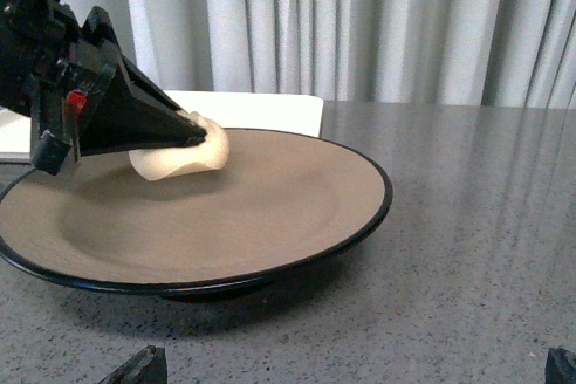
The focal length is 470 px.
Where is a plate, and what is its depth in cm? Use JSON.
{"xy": [293, 198], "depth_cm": 31.5}
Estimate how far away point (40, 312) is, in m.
0.25
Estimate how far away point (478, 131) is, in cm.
56.0
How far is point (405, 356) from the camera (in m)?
0.22
